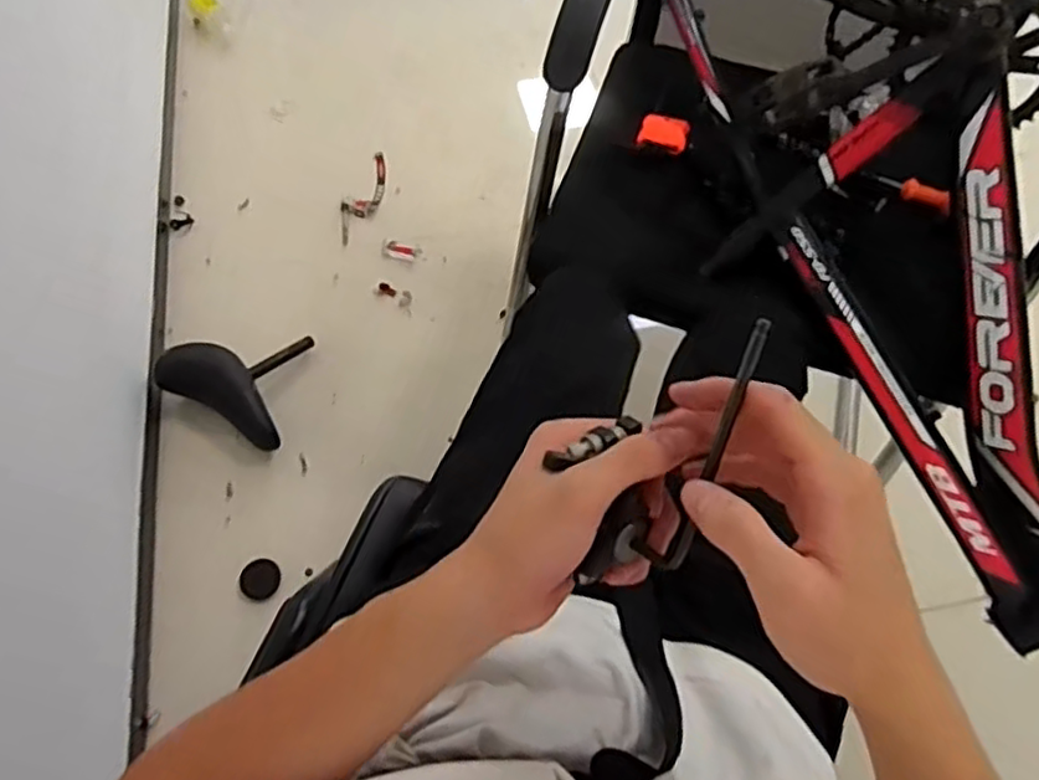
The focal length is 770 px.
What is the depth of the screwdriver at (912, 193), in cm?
89.3
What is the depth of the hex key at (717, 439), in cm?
33.6
